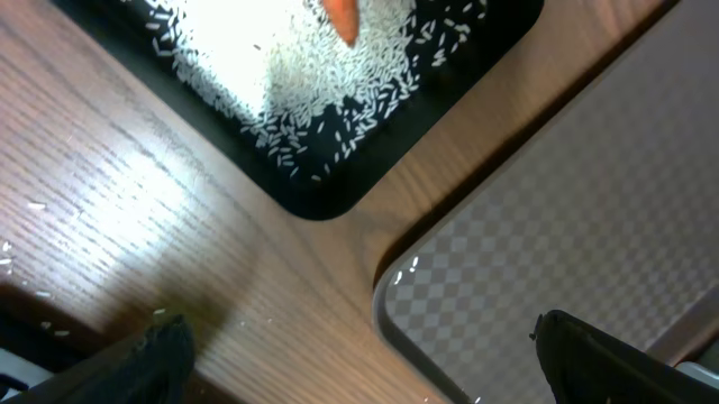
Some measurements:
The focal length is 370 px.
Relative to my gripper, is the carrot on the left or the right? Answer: Left.
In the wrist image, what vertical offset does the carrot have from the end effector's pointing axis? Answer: Up: 7.6 centimetres.
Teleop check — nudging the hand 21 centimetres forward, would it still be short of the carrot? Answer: No.
